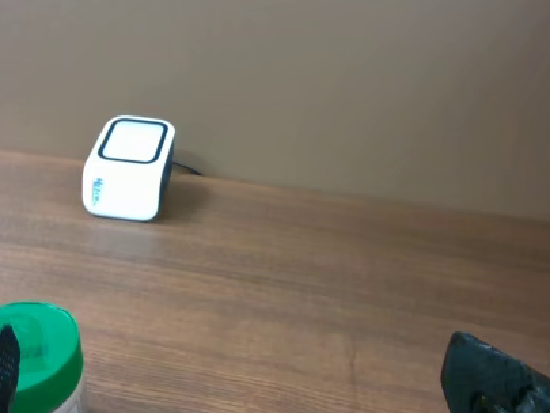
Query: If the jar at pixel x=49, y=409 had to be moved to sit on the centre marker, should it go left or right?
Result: right
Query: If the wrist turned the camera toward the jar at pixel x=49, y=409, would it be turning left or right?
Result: left
